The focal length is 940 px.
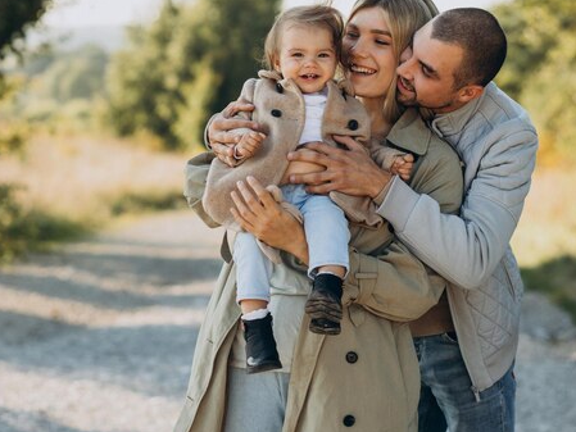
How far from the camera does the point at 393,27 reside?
292 cm

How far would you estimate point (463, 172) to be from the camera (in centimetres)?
289

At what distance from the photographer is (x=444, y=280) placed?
274 cm

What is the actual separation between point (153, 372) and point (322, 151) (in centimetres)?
493

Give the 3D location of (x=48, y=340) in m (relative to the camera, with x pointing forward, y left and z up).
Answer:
(8.33, 2.15, -1.11)

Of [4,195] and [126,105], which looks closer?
[4,195]

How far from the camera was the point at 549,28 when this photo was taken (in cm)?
1538

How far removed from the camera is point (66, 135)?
77.0ft

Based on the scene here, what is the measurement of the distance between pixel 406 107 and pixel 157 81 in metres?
36.1

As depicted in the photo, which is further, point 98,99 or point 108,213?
point 98,99

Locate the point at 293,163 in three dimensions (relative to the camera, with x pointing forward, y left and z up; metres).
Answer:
(2.80, -0.02, 0.16)

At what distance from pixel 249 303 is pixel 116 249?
11938 mm

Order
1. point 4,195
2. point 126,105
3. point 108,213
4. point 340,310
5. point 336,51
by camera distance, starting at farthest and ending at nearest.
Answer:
point 126,105 → point 108,213 → point 4,195 → point 336,51 → point 340,310

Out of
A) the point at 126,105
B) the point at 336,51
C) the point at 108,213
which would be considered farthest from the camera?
the point at 126,105

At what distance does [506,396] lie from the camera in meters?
3.05

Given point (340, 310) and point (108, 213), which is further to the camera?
point (108, 213)

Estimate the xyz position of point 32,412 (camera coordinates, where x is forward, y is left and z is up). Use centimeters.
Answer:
(605, 166, -128)

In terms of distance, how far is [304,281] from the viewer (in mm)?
2794

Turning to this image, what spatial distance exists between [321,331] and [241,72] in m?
34.4

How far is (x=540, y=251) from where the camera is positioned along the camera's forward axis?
44.4 ft

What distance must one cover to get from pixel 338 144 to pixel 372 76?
10.0 inches

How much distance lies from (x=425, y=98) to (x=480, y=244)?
51cm

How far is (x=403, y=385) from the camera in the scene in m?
2.69
